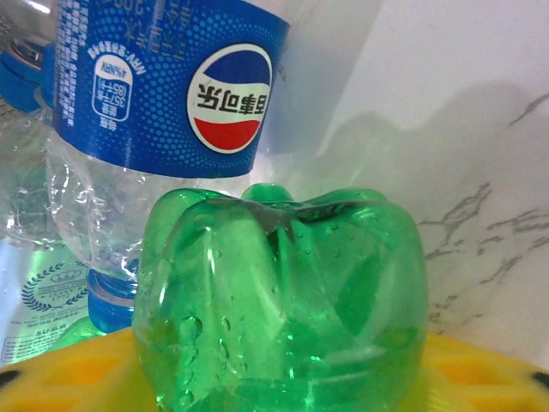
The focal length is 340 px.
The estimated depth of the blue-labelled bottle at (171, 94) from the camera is 7.2 centimeters.
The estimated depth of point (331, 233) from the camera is 6.6 centimeters.
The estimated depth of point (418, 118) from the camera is 8.5 centimeters.
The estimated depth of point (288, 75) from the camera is 10.7 centimeters.
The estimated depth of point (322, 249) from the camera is 6.4 centimeters.
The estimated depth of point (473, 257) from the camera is 8.0 centimeters.
